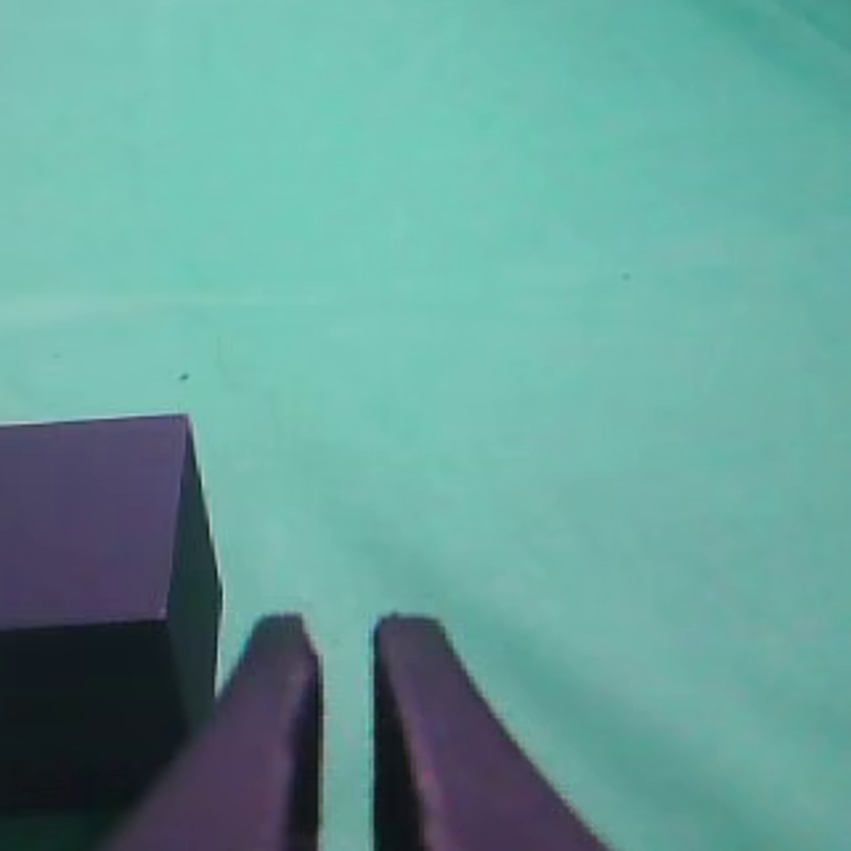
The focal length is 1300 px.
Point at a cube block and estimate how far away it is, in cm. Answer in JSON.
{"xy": [43, 597], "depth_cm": 23.2}
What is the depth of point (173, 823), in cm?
8.2
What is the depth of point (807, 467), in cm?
32.1
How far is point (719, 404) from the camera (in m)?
0.34
